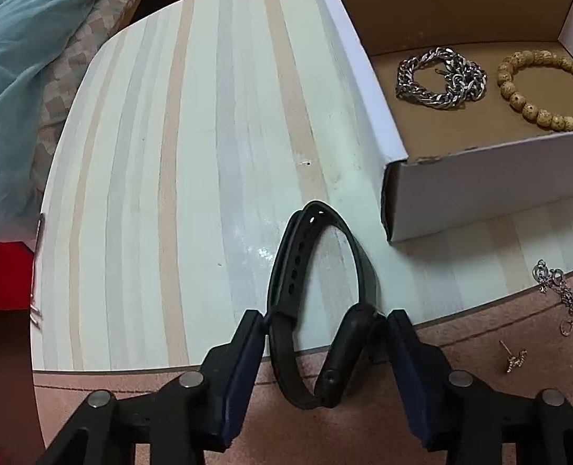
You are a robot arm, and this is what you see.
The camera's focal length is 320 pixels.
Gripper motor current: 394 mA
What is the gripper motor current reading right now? The gripper motor current reads 394 mA.
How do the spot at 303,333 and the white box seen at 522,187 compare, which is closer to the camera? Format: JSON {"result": "white box seen at 522,187"}
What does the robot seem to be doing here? Picking up a wristband
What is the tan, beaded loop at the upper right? It looks like a beaded bracelet.
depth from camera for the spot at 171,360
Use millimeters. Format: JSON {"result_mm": 147}
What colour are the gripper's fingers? Black
